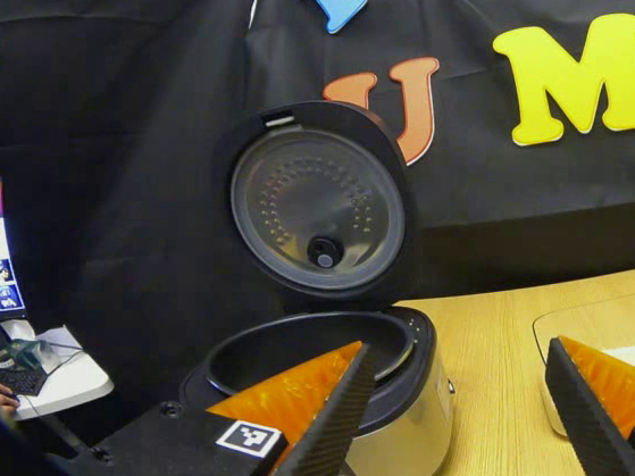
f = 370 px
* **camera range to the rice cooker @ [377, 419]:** 0.191 m
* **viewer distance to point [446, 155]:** 0.721 m
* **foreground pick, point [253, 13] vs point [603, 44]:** point [603, 44]
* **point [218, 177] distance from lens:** 0.372 m
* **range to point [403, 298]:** 0.368 m
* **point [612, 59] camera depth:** 0.440 m
